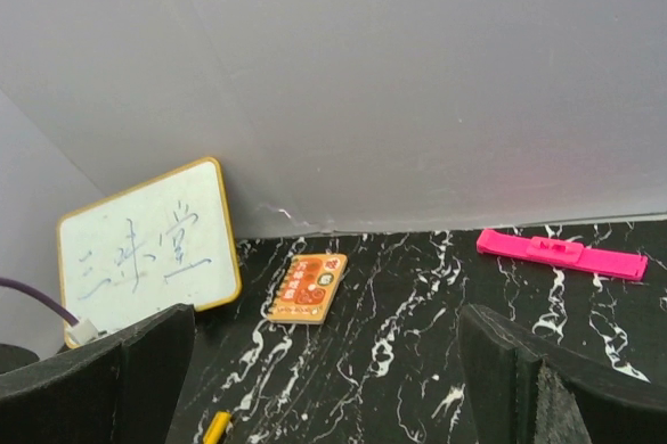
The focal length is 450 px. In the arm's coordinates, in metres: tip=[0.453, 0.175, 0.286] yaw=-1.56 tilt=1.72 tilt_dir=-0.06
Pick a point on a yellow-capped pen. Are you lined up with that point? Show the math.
Yellow-capped pen: at (206, 440)
Where the gripper would land if lowered vertically: below the image
Error right in the image ≈ -0.257 m
Error up in the image ≈ 0.127 m
Image right, in the arm's axes = (cos(yaw), sin(yaw)) = (cos(-1.56), sin(-1.56)) = (0.011, -1.000)
Image up, in the arm's axes = (-sin(yaw), cos(yaw)) = (1.000, 0.011)
Move = error right × image right + error up × image up = -0.257 × (0.011, -1.000) + 0.127 × (1.000, 0.011) = (0.124, 0.258) m
New position = tip + move = (0.453, 0.175) + (0.124, 0.258) = (0.577, 0.433) m
Length of the move = √(0.124² + 0.258²) = 0.286 m
Lined up (within 0.02 m)? 0.286 ≥ 0.02, so no
